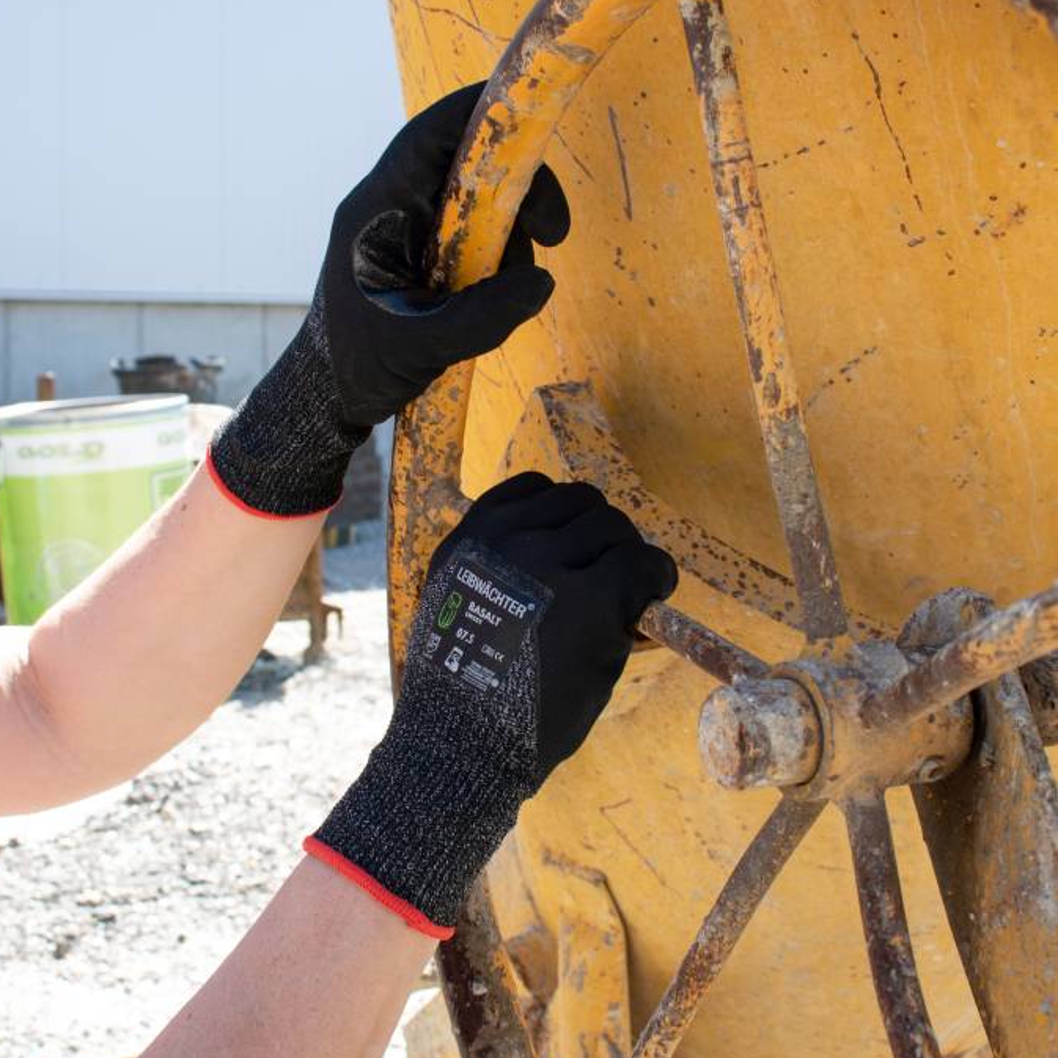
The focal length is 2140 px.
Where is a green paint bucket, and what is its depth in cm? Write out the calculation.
Location: (77, 486)
Edge pixels: (2, 591), (156, 395)
Size in pixels = √((156 - 2)² + (591 - 395)²) = 249 px
Physical size ≈ 34.6 cm
Distance from the camera = focal length · physical size / size in pixels = 2140 · 34.6 / 249 = 297.4 cm
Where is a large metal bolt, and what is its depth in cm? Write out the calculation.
Location: (760, 734)
Edge pixels: (698, 736), (819, 731)
Size in pixels = √((819 - 698)² + (736 - 731)²) = 121 px
Physical size ≈ 4.9 cm
Distance from the camera = focal length · physical size / size in pixels = 2140 · 4.9 / 121 = 86.7 cm
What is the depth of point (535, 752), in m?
0.957
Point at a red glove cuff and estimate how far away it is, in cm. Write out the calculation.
Location: (376, 890)
Edge pixels: (305, 840), (450, 939)
Size in pixels = √((450 - 305)² + (939 - 840)²) = 176 px
Physical size ≈ 7.7 cm
Distance from the camera = focal length · physical size / size in pixels = 2140 · 7.7 / 176 = 93.6 cm
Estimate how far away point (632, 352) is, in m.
1.075
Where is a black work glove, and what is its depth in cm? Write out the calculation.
Location: (494, 690)
Edge pixels: (381, 901), (598, 492)
Size in pixels = √((598 - 381)² + (901 - 492)²) = 463 px
Physical size ≈ 20.7 cm
Distance from the camera = focal length · physical size / size in pixels = 2140 · 20.7 / 463 = 95.7 cm
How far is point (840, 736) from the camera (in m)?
0.862
